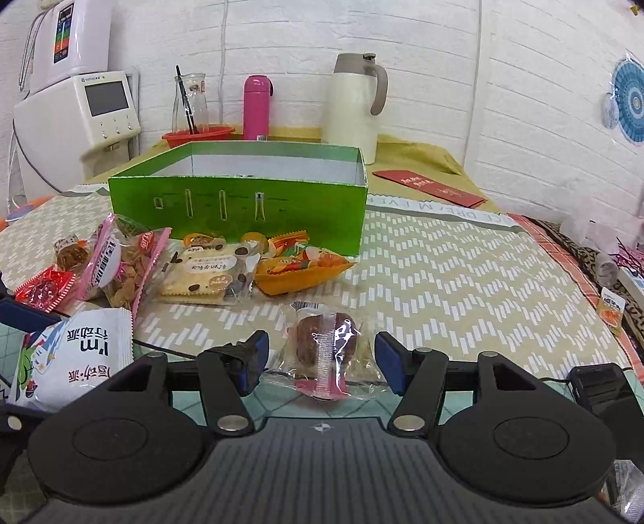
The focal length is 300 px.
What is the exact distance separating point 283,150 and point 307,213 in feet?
0.716

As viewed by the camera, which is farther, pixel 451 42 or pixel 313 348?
pixel 451 42

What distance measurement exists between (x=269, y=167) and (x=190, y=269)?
0.276 metres

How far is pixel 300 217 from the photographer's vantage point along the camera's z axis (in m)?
0.267

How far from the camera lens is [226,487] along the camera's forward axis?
0.118ft

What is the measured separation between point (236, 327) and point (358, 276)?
11.2cm

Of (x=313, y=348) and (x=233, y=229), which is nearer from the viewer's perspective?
(x=313, y=348)

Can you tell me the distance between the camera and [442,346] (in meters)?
0.190

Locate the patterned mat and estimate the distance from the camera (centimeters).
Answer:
(462, 274), 27.0 centimeters

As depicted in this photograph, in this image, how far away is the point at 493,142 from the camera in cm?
67.7

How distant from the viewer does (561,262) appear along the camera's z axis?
479 mm

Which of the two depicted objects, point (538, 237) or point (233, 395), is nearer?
point (233, 395)

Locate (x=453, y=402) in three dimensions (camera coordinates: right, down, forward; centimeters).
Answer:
(7.5, 8.1, 14.8)

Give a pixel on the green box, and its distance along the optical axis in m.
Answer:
(241, 205), 0.265 m

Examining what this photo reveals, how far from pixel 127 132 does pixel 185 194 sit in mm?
670

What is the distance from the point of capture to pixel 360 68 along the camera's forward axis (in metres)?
0.547

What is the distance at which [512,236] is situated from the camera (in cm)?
36.8

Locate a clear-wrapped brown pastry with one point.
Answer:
(328,336)

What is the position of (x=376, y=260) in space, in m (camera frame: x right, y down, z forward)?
(0.051, -0.002, 0.281)

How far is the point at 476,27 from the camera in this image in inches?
20.64
